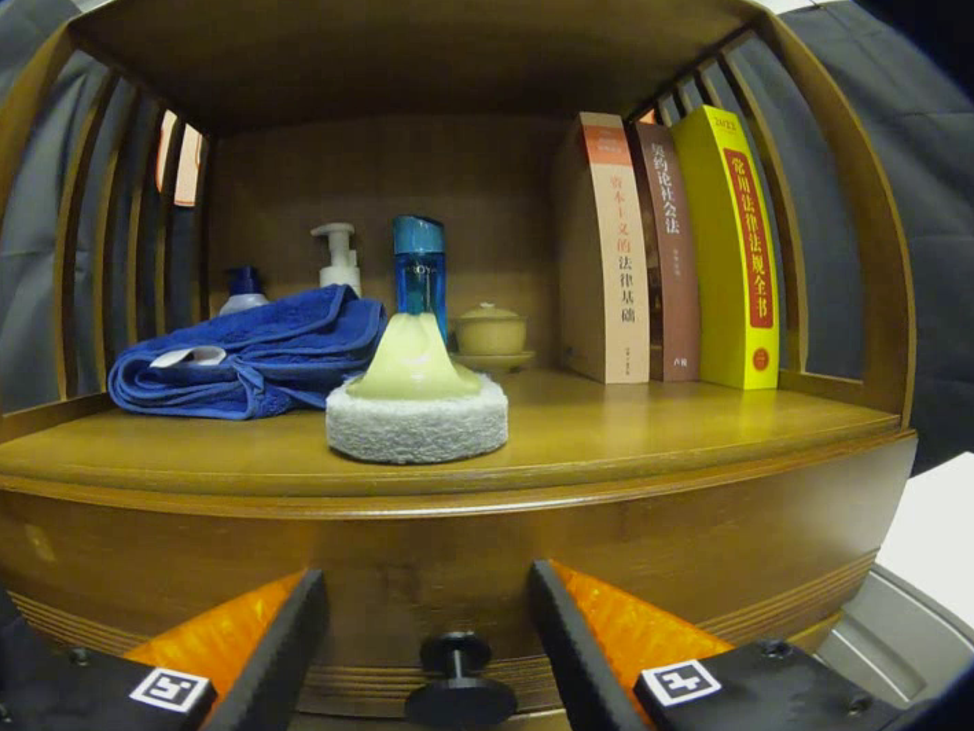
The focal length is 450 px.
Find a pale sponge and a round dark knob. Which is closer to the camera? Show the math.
Pale sponge: pixel (437, 429), depth ≈ 16.8 cm
Round dark knob: pixel (460, 701), depth ≈ 11.7 cm
Depths: 11.7 < 16.8
Closer: round dark knob
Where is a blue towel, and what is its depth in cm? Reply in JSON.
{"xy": [302, 340], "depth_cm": 27.6}
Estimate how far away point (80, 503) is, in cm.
14.5
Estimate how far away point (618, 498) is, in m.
0.145
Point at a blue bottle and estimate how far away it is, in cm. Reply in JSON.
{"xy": [418, 234], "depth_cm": 42.4}
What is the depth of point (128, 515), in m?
0.146
